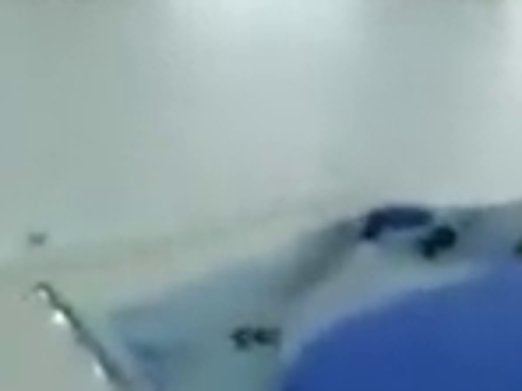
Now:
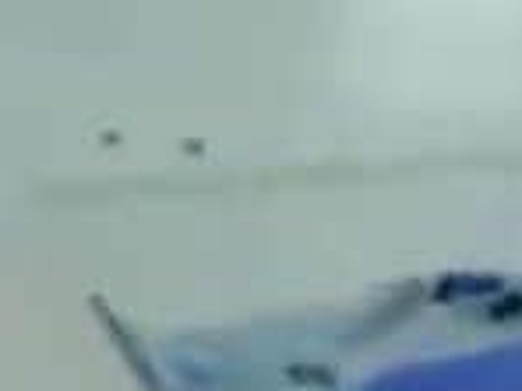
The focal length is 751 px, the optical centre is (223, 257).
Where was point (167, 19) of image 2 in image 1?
[1, 113]
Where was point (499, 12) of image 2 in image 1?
[301, 63]
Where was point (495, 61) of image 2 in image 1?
[297, 115]
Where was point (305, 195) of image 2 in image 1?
[137, 267]
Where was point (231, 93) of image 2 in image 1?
[64, 181]
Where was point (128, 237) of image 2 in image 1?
out of view
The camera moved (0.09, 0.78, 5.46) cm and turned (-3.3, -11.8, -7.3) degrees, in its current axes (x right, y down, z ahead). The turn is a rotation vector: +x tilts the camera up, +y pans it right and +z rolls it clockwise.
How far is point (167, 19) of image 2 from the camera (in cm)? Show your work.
Same point in image 1: (1, 113)
Lens distortion: too large to triangulate
Depth by eye ≈ 43.1 cm
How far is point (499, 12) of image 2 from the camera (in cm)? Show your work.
Same point in image 1: (301, 63)
Lens distortion: too large to triangulate
Depth by eye ≈ 54.9 cm
